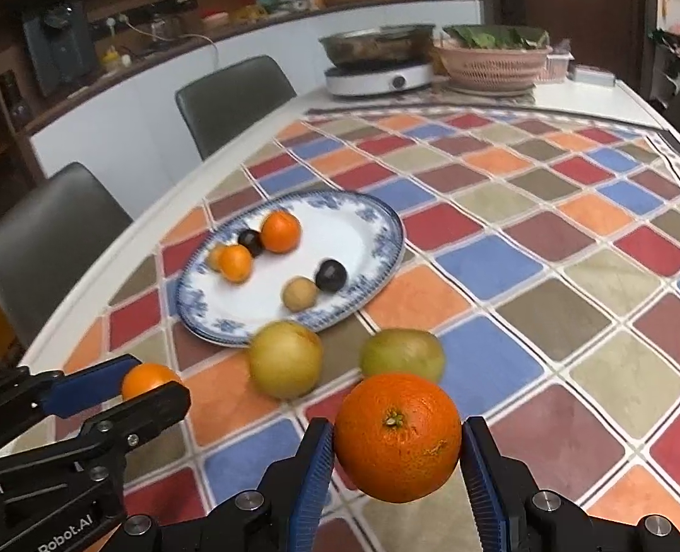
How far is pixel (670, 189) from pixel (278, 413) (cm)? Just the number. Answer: 50.9
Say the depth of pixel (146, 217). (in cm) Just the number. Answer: 55.4
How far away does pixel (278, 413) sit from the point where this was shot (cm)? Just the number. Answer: 24.0
